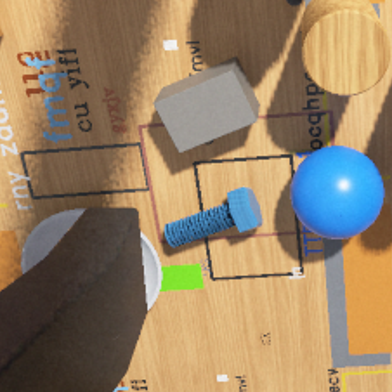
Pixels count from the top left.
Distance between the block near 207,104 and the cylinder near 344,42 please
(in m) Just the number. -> 0.112
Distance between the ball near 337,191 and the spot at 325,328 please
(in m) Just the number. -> 0.172
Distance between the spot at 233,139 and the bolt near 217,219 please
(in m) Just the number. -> 0.061
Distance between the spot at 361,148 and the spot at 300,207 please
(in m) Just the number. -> 0.074
